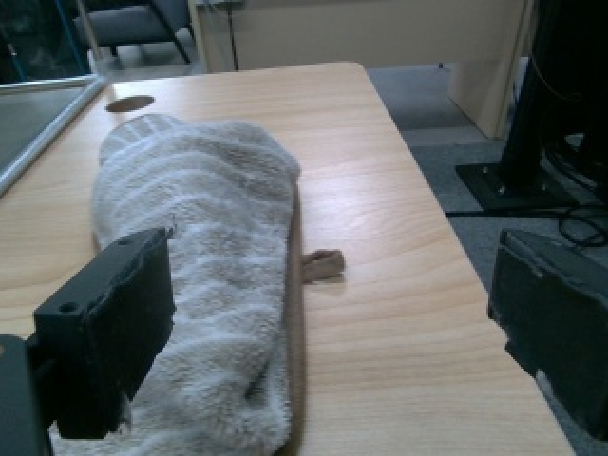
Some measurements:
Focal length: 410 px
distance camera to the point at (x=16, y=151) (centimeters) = 34.2
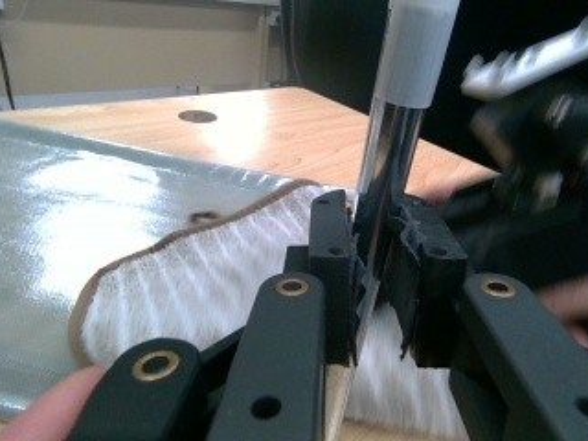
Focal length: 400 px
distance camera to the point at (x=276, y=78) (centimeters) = 201.2
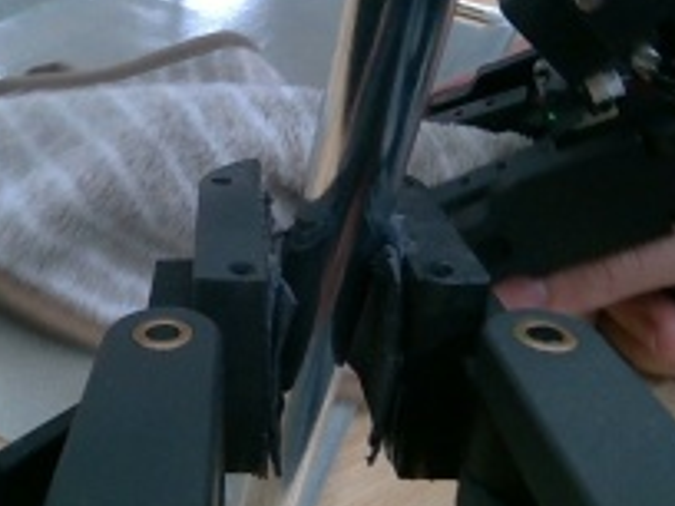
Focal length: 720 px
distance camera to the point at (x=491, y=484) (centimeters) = 7.9
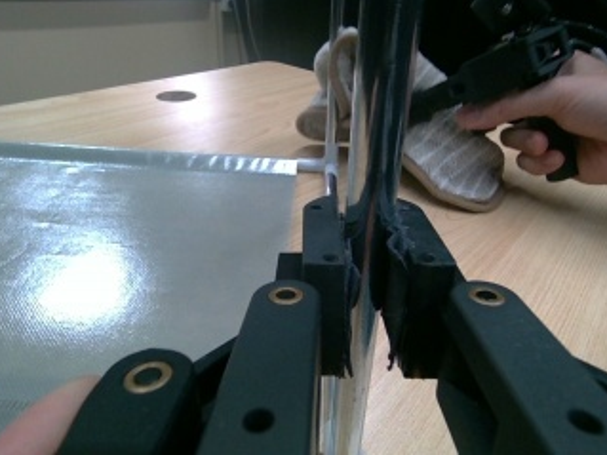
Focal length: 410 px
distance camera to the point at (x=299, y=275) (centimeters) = 9.0
